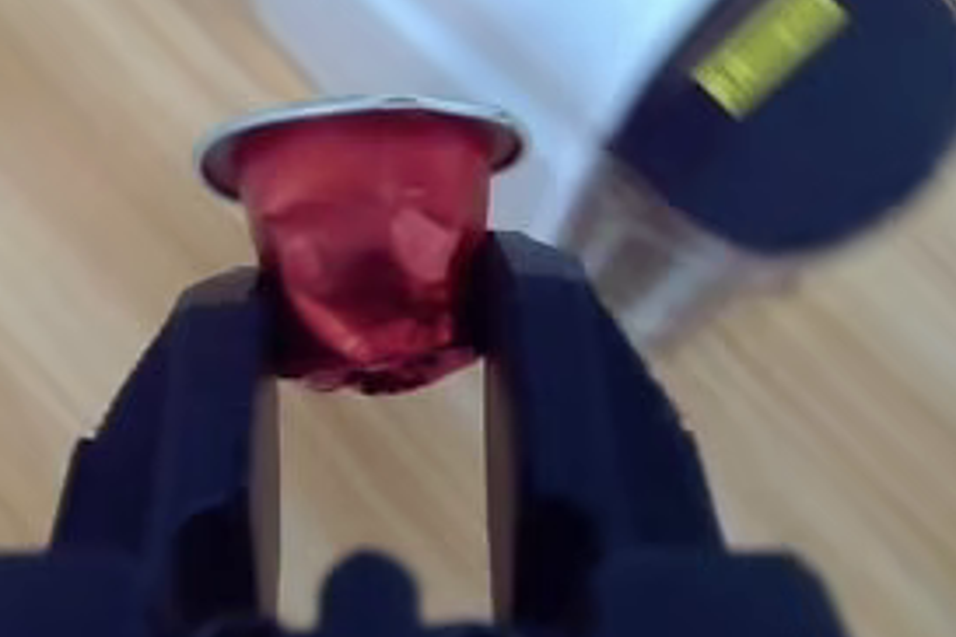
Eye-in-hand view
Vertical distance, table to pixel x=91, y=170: 0.0 centimeters
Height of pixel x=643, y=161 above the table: 16.6 centimeters
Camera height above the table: 43.6 centimeters
